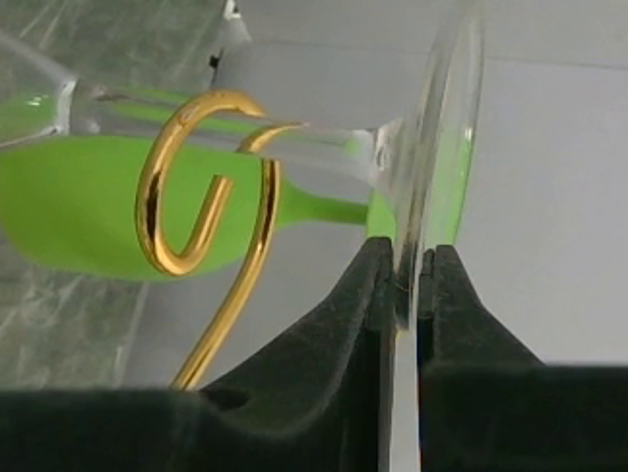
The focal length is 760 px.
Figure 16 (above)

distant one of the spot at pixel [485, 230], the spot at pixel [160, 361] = the spot at pixel [160, 361]
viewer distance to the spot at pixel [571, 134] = 47.3 cm
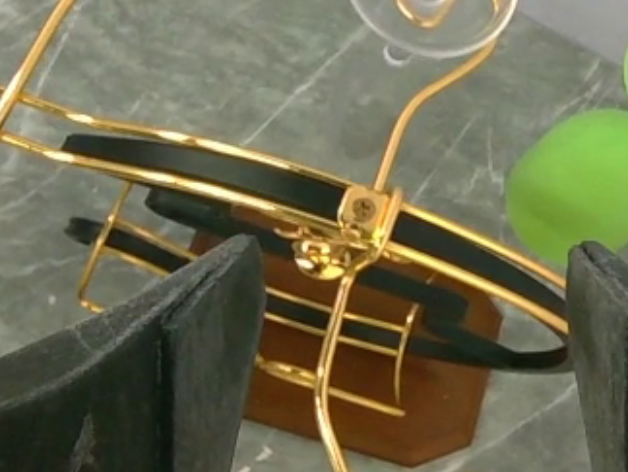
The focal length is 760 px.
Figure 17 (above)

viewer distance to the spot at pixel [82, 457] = 8.1 cm
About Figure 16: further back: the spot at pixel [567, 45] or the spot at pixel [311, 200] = the spot at pixel [567, 45]
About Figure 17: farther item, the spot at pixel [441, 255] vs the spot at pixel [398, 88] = the spot at pixel [398, 88]
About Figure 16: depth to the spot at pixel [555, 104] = 48.2 cm
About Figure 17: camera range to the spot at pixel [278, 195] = 24.6 cm
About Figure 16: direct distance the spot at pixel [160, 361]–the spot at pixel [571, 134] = 32.9 cm
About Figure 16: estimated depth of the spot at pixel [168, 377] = 57.4 cm
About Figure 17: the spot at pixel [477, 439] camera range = 51.7 cm
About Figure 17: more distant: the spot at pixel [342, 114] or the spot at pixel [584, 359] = the spot at pixel [342, 114]
